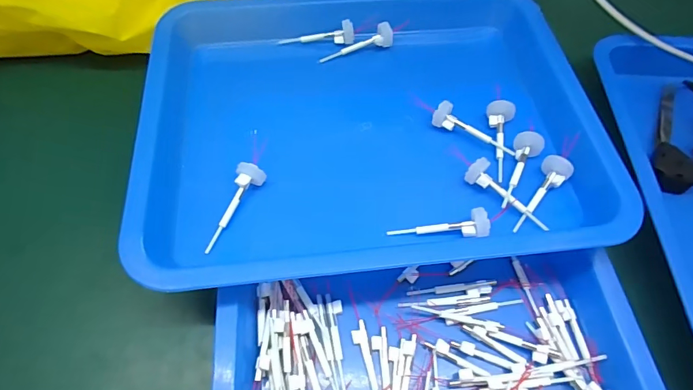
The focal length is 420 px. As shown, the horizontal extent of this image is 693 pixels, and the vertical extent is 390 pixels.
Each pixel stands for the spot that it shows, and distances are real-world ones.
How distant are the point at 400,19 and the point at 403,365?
11.68 inches

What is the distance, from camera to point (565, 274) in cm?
30.2

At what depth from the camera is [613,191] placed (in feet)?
0.922

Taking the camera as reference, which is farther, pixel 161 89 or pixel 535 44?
pixel 535 44

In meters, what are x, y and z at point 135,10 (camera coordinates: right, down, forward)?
(-0.189, -0.165, 0.379)

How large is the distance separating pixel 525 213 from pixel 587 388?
0.375ft

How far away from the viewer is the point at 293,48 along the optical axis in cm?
38.1

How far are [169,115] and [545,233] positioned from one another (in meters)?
0.282

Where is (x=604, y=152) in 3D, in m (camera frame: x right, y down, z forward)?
(0.180, -0.030, 0.295)

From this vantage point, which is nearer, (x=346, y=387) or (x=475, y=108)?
(x=346, y=387)

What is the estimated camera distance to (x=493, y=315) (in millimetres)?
292

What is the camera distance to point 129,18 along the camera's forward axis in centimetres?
37.9

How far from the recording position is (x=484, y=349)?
28.1 centimetres

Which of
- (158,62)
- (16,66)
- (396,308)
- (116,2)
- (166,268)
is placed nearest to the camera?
(166,268)

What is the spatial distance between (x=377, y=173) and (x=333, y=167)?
34 millimetres

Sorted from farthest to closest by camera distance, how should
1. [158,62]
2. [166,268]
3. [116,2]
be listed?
[116,2] → [158,62] → [166,268]

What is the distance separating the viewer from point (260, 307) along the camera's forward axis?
0.939ft

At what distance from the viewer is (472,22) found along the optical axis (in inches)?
15.12

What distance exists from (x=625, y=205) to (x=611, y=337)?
0.085 metres

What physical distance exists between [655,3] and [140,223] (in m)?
0.783

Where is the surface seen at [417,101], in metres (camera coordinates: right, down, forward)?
(0.059, -0.077, 0.352)

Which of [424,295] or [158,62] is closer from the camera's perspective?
[424,295]

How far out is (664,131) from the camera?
1.221 feet
